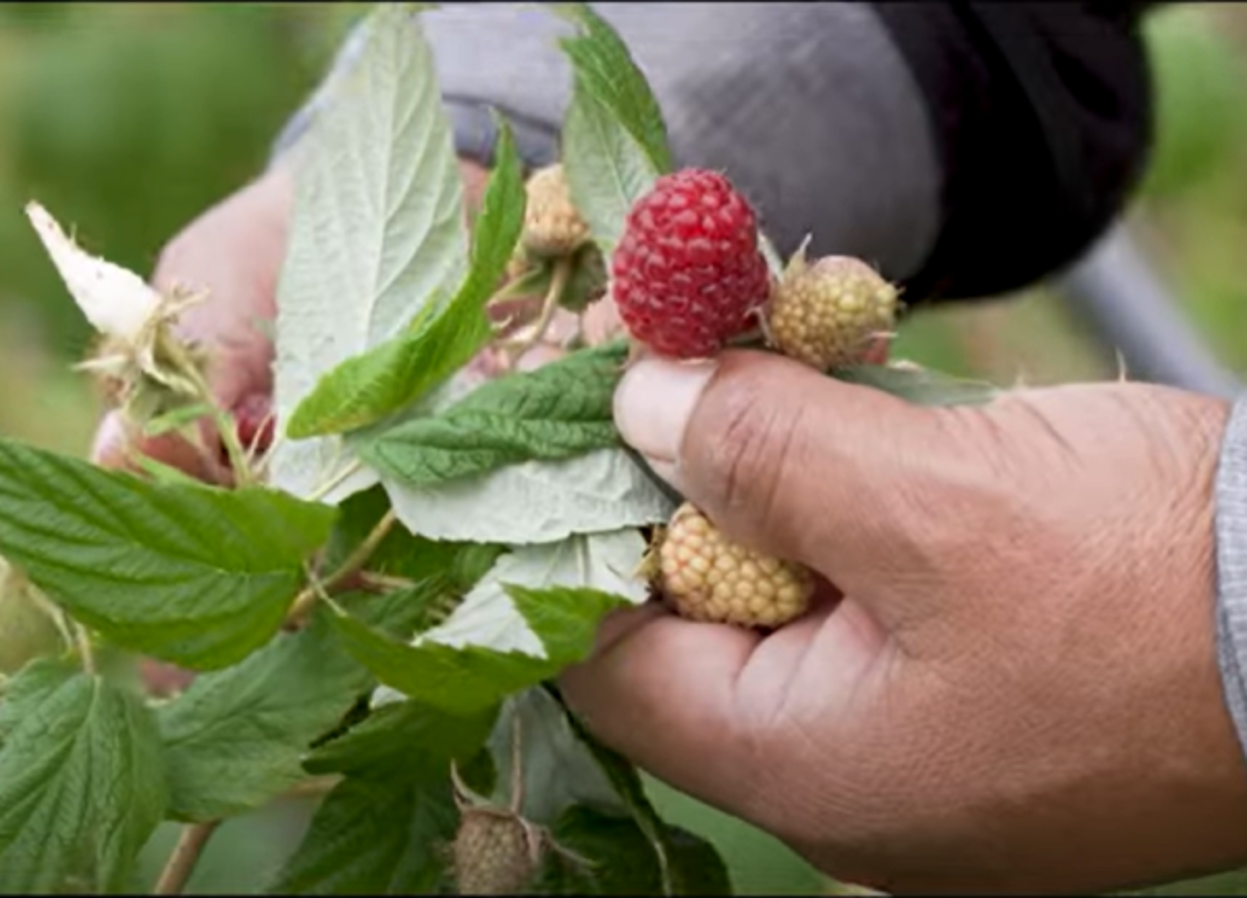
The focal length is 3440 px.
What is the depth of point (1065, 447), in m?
0.460
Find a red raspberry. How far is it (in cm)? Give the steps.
Position in the image: (688, 265)
Edge pixels: (678, 356), (699, 171)
Apparent size = √((699 - 678)² + (356 - 171)²) = 186 px
Physical size ≈ 2.4 cm
Depth = focal length × physical size / apparent size = 3440 × 2.4 / 186 = 44.4 cm
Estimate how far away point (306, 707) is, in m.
0.470
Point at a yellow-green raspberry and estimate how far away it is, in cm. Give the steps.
Position in the image: (726, 576)
Edge pixels: (657, 547), (805, 610)
Apparent size = √((805 - 657)² + (610 - 547)²) = 161 px
Physical size ≈ 2.2 cm
Depth = focal length × physical size / apparent size = 3440 × 2.2 / 161 = 47.0 cm
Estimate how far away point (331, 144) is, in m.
0.499
